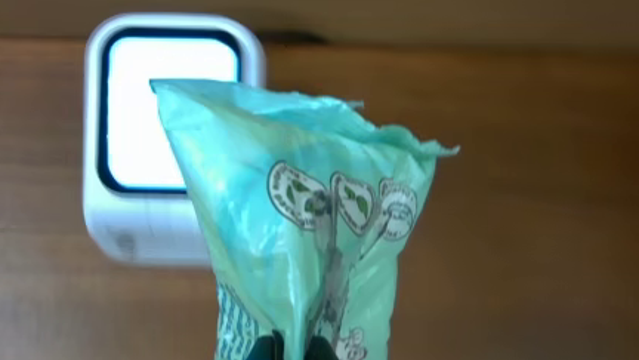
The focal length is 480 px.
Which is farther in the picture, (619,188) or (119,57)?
(619,188)

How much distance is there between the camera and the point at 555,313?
297mm

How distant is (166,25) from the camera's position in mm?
234

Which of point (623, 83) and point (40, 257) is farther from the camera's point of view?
point (623, 83)

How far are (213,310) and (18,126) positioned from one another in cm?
17.8

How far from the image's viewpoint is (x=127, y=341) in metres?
0.27

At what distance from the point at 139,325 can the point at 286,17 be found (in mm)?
215

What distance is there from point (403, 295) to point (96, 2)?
10.50 inches

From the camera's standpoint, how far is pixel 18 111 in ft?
1.01

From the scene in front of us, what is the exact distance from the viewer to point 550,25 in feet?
1.10

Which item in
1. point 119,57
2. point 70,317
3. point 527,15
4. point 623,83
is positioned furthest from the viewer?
point 623,83

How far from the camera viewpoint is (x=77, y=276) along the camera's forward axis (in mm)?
276

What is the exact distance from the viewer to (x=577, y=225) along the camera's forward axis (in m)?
0.32

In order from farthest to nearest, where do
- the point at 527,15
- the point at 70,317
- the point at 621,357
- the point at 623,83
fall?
the point at 623,83 > the point at 527,15 > the point at 621,357 > the point at 70,317

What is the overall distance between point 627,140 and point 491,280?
149mm

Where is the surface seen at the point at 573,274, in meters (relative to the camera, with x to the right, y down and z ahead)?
(0.158, 0.059, 0.306)

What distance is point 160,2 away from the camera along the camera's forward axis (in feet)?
1.00

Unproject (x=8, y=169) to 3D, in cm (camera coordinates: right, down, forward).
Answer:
(-19.8, -0.7, 29.4)

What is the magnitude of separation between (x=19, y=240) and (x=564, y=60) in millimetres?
391

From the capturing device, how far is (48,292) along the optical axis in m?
0.27

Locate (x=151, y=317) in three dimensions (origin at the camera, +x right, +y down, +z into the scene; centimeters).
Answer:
(-9.7, 8.0, 27.2)

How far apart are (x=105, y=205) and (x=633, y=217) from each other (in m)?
0.33

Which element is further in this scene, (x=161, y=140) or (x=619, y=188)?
(x=619, y=188)
